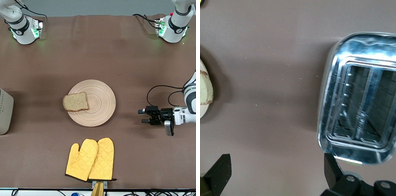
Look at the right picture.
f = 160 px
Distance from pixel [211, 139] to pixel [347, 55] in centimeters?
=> A string stretched from pixel [347, 55] to pixel [211, 139] would measure 55.6 cm.
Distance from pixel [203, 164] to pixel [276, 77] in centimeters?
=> A string stretched from pixel [276, 77] to pixel [203, 164] would measure 47.0 cm.
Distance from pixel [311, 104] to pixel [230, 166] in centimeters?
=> A string stretched from pixel [230, 166] to pixel [311, 104] would measure 36.4 cm.
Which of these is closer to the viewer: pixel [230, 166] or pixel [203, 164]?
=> From the camera's viewpoint, the closer of pixel [230, 166] and pixel [203, 164] is pixel [230, 166].
